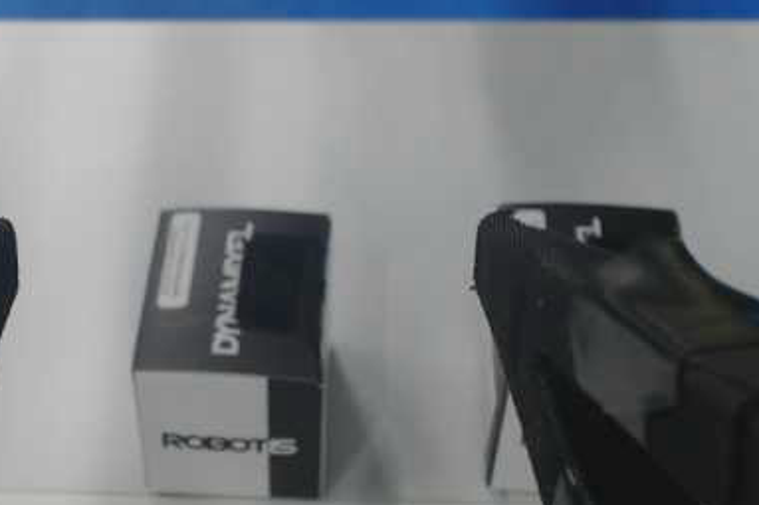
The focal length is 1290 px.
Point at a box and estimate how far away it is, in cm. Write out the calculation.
Location: (230, 347)
Opposite edges: (226, 494), (234, 211)
Size in pixels = sqrt((234 - 226)**2 + (494 - 211)**2) = 283 px
True size ~ 7.7 cm
Distance from the camera = focal length * true size / size in pixels = 1290 * 7.7 / 283 = 35.1 cm
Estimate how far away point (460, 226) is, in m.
0.426
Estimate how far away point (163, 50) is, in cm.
50.1
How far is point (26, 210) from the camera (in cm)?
44.1
